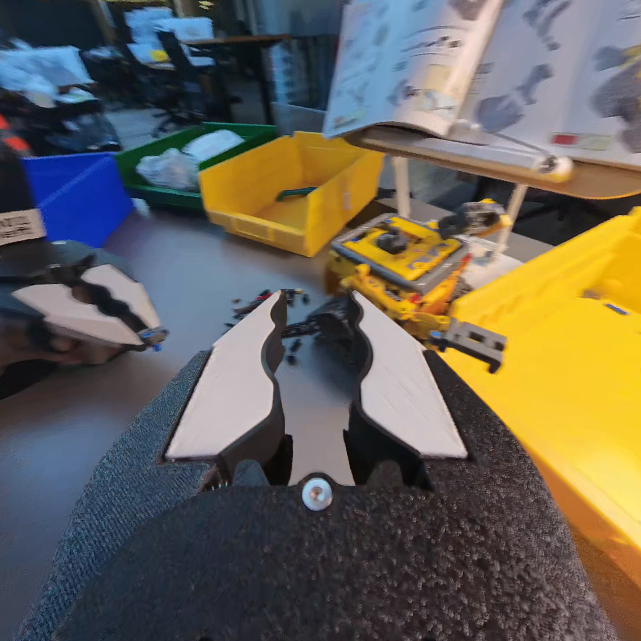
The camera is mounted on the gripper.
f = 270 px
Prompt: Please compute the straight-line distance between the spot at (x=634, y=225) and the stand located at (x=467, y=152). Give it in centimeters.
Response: 21.4 cm.

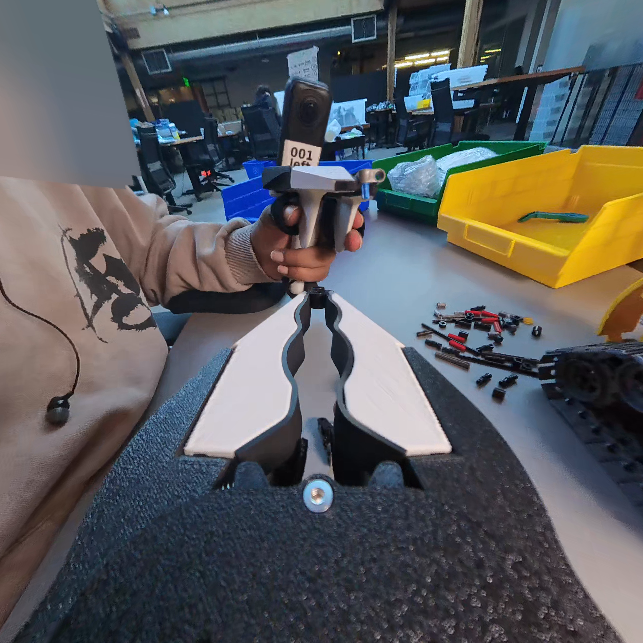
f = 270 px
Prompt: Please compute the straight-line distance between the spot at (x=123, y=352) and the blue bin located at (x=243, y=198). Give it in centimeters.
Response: 43.7 cm.

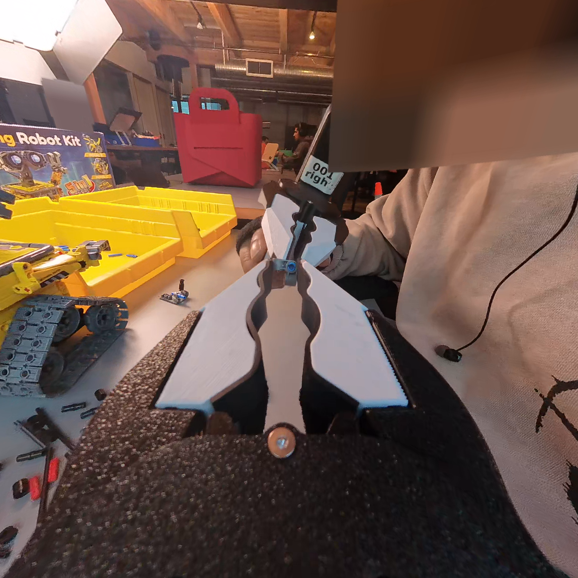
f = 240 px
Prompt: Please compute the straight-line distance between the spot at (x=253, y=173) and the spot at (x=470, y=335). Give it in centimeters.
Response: 100.6 cm.

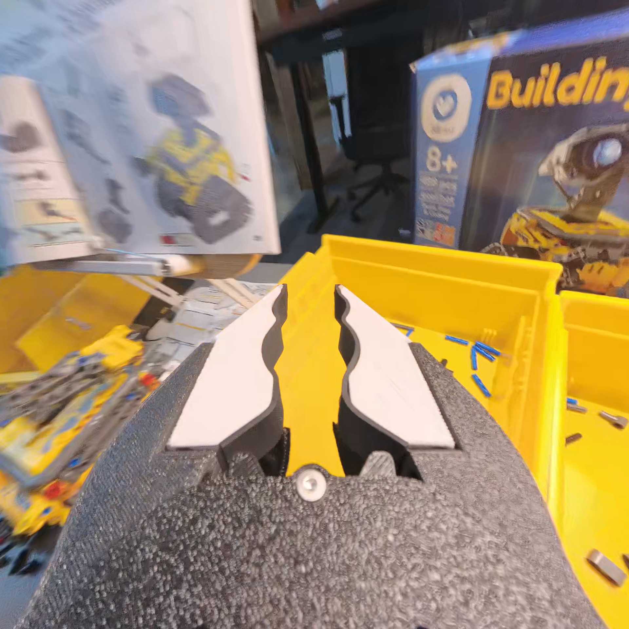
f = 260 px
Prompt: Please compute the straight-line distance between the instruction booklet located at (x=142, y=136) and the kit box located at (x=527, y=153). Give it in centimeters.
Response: 27.3 cm.

